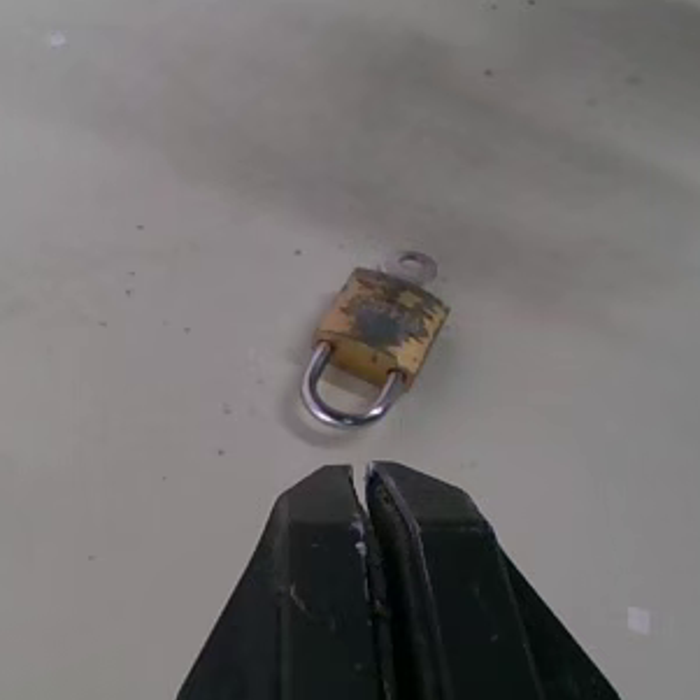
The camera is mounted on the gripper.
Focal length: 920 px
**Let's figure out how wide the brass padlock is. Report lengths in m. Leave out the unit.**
0.022

